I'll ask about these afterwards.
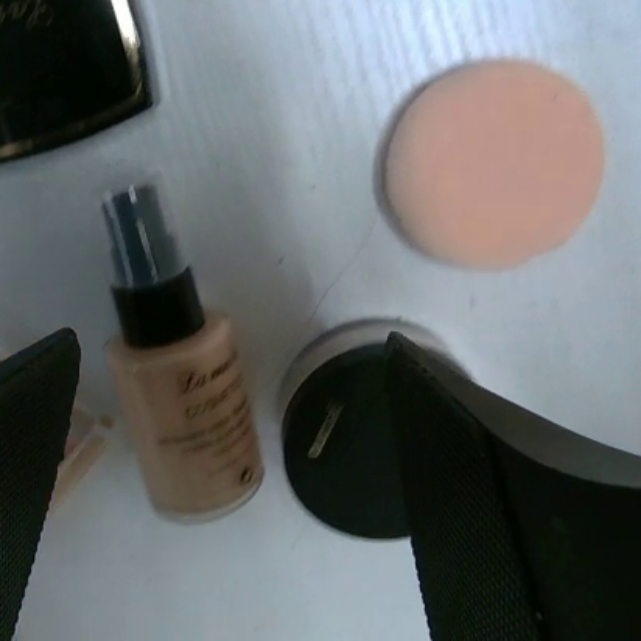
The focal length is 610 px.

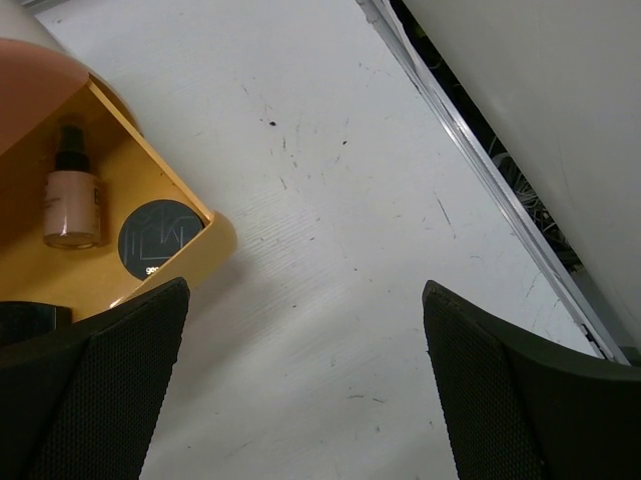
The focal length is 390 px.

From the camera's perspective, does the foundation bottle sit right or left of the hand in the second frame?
Left.

